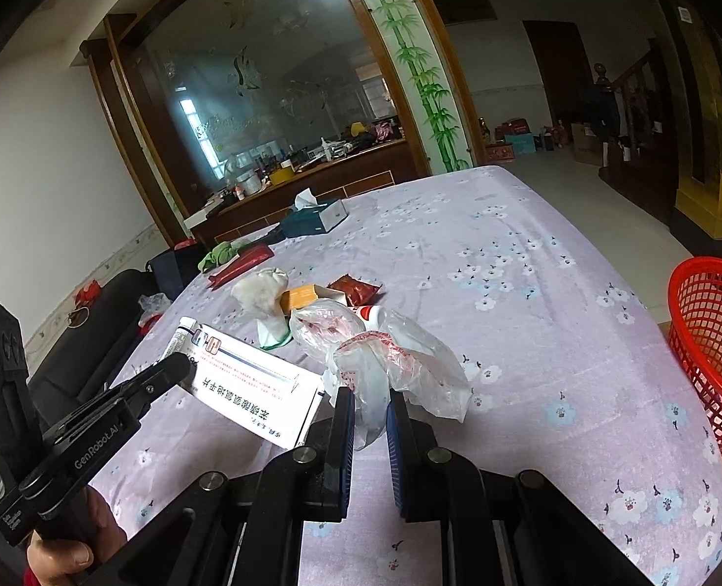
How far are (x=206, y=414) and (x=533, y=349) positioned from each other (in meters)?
0.352

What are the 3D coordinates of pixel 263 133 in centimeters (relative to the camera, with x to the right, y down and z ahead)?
(-46.9, -77.8, 126.5)

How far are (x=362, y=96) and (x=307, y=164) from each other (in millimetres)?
388

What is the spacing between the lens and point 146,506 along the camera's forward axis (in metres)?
0.200

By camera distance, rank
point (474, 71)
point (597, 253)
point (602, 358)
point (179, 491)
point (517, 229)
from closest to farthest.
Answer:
1. point (602, 358)
2. point (179, 491)
3. point (597, 253)
4. point (517, 229)
5. point (474, 71)

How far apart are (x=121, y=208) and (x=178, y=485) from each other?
1.908 m

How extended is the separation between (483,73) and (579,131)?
1727 mm

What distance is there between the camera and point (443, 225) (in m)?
0.488

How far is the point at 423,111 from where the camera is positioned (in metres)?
1.116

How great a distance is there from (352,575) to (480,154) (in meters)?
1.322

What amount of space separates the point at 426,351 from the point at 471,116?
1.190 metres

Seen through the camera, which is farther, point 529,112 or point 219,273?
point 529,112

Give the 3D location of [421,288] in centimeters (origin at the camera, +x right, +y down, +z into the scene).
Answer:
(7.2, -0.6, 35.7)

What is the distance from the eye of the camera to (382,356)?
133 millimetres

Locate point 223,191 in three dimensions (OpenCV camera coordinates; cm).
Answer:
(-72.2, -54.7, 141.2)

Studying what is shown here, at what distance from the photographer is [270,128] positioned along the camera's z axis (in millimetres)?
1247

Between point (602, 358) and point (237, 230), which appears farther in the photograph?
point (237, 230)

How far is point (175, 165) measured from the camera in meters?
1.357

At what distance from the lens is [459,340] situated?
10.37 inches

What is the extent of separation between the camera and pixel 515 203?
0.463 metres

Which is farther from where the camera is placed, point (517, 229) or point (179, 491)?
point (517, 229)

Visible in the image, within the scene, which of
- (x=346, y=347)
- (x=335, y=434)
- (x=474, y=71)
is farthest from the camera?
(x=474, y=71)

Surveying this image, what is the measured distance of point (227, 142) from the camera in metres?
1.317
